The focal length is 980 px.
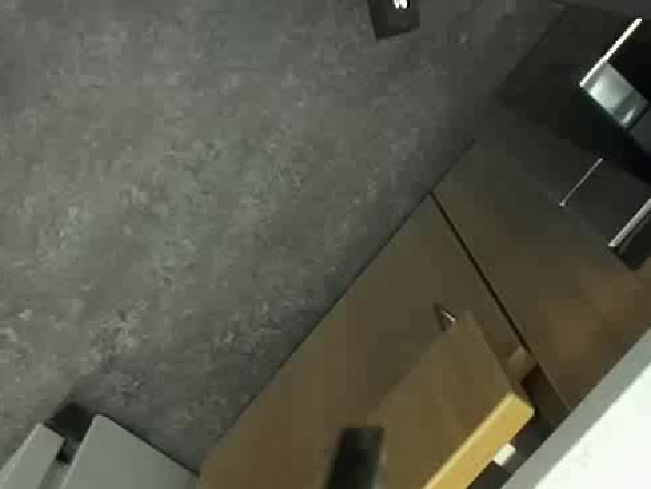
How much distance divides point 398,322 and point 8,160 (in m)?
0.64

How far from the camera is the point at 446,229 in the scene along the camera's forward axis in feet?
3.33

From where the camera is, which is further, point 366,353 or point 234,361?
point 234,361

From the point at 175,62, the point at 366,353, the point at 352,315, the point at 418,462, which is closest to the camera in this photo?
the point at 418,462

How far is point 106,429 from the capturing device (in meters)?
1.34

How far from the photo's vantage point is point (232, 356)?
54.01 inches

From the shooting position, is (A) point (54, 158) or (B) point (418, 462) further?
(A) point (54, 158)

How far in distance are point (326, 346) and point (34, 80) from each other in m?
0.51

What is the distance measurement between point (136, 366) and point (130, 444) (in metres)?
0.11

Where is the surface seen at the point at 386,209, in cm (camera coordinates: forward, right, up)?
(133.1, 8.4, 4.7)

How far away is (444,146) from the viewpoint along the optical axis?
131.5 cm

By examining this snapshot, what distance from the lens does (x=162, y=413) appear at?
139.1cm

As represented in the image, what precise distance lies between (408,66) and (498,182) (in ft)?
1.19

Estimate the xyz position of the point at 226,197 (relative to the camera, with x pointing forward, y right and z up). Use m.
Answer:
(1.329, -0.127, 0.061)

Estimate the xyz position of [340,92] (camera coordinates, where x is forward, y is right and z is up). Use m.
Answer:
(1.300, 0.023, 0.195)

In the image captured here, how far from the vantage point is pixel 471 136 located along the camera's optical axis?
1.31 meters

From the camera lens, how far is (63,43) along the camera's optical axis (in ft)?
4.25

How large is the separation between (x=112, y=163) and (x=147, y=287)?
0.552ft

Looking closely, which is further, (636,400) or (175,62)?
(175,62)

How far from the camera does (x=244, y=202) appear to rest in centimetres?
133.1

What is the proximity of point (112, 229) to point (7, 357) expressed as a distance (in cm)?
23.2

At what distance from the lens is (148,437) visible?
140.1 cm

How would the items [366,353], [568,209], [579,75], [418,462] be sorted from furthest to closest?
1. [366,353]
2. [579,75]
3. [568,209]
4. [418,462]
